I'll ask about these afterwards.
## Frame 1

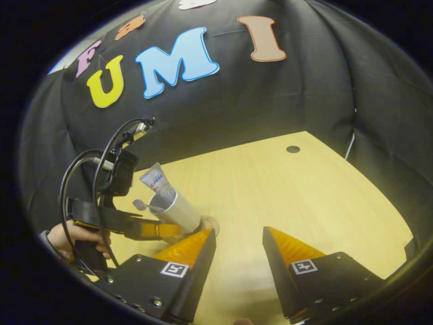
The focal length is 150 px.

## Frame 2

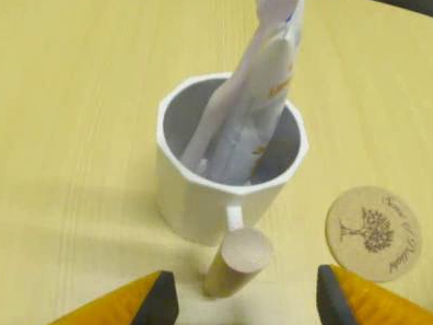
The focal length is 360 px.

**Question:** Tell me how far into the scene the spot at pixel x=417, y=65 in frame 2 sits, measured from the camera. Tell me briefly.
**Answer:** 42.0 cm, roughly.

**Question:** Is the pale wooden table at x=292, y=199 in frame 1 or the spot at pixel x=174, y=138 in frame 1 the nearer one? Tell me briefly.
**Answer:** The pale wooden table at x=292, y=199 in frame 1 is closest.

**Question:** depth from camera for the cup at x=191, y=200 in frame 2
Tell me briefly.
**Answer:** Looks like 18.3 cm.

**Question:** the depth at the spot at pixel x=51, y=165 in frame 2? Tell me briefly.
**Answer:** Around 25.9 cm.

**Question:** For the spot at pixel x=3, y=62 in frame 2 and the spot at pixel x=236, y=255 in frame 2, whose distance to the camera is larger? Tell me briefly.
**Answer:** The spot at pixel x=3, y=62 in frame 2 is more distant.

